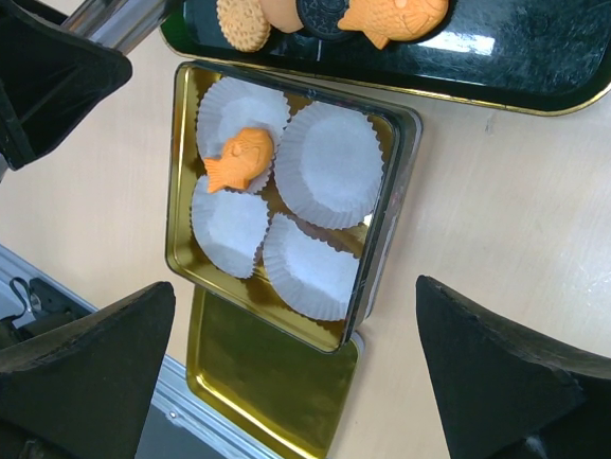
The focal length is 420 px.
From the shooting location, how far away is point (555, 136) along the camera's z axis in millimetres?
235

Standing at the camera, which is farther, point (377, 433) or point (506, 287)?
point (377, 433)

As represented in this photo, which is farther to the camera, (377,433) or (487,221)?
(377,433)

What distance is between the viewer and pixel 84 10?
208 mm

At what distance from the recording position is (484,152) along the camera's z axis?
0.26 m

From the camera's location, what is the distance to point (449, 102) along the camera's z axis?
10.23 inches

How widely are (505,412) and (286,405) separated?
1.183 ft

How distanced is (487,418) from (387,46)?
0.24m

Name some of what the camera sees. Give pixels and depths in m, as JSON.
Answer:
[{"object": "empty paper cup", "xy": [330, 165], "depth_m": 0.305}, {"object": "tin", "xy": [183, 231], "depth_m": 0.362}]

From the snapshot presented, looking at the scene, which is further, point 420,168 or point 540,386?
point 420,168

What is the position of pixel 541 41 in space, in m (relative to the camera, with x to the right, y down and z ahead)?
(0.128, -0.102, 0.224)

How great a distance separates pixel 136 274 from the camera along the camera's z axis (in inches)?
18.77

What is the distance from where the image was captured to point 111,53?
213mm

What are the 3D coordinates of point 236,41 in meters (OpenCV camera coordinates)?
(-0.050, -0.137, 0.306)

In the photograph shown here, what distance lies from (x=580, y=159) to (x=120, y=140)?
397mm

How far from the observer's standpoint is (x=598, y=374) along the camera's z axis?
0.06 m

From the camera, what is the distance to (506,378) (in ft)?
0.26

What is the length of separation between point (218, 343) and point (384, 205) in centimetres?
26.5
